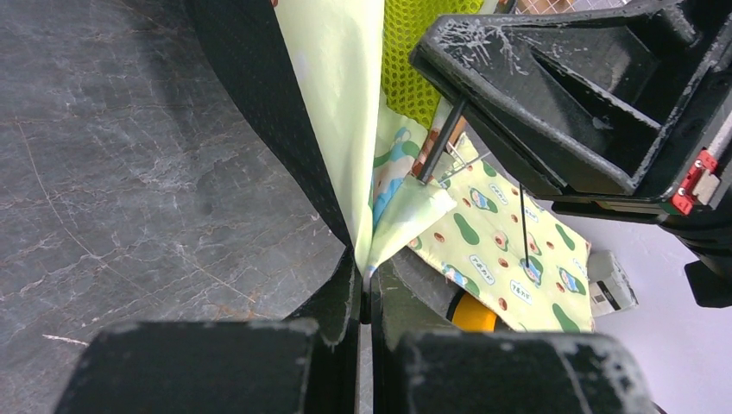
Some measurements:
Please report the distance between the lens and pixel (374,227). [metres] -> 0.124
Pixel (364,365) to pixel (564,59), how far, in metres? -> 0.112
How far from the camera would you say pixel (351,57) is, in metres? -> 0.121
Compute the depth of pixel (709,348) in camera coordinates. [metres] -> 0.652
Which is nearer in depth, pixel (564,59) or pixel (364,365)? -> pixel (364,365)
I'd like the distance from the camera to pixel (587,319). [metres] -> 0.579
